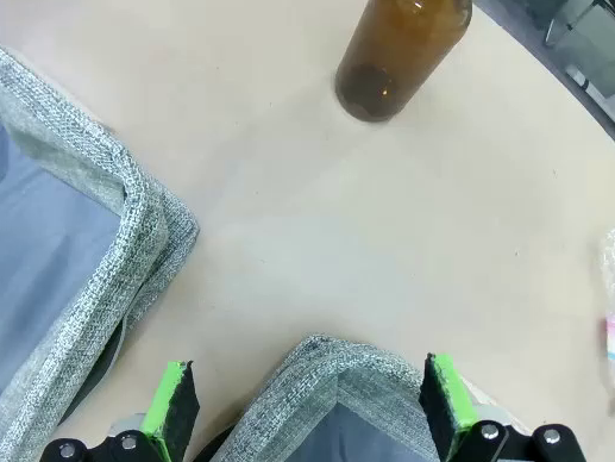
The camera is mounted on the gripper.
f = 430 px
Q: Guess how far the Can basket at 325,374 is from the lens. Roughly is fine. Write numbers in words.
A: Eighteen centimetres
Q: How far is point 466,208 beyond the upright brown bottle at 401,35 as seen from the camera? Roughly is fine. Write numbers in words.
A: Nine centimetres
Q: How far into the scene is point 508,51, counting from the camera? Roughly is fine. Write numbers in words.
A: Thirty-four centimetres
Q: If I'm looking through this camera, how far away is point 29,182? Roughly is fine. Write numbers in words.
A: Twenty-five centimetres
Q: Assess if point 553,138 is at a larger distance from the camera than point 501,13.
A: No
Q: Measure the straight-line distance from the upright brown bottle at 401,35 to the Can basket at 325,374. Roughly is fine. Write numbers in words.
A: Seventeen centimetres
